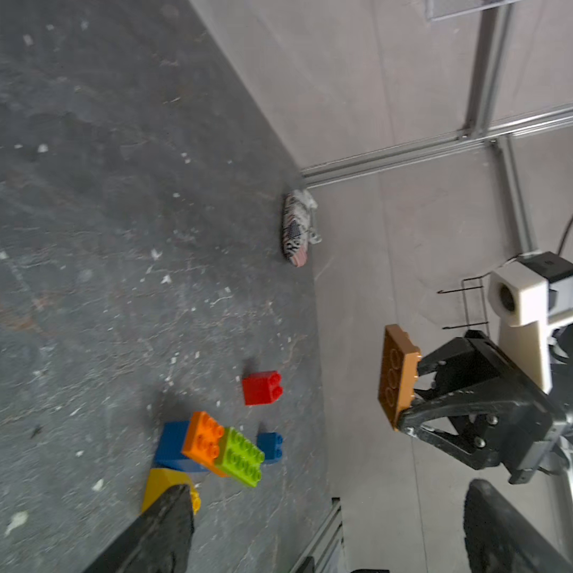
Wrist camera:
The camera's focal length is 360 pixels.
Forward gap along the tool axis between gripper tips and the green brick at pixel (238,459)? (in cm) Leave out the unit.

16.1

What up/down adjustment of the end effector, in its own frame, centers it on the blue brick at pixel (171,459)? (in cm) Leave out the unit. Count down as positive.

15.2

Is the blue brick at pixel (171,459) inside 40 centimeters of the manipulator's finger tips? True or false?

True

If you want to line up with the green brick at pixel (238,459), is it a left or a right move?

left

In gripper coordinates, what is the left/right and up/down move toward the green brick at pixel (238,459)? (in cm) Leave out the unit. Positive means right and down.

[-7.7, 16.8]

